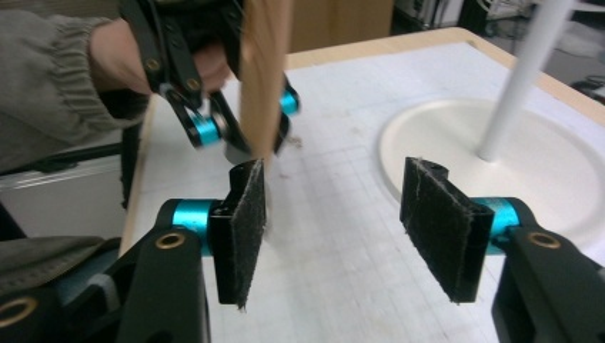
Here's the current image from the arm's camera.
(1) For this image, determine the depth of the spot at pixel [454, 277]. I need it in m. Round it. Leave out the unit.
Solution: 0.08
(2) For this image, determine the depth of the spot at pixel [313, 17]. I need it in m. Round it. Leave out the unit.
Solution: 1.68
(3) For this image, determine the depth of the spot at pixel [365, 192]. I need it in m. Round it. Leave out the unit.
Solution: 0.29
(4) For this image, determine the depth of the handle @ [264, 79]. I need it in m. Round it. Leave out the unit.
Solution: 0.13
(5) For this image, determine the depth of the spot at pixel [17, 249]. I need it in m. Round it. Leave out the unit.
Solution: 0.31
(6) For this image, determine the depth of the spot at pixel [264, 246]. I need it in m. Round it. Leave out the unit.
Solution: 0.26
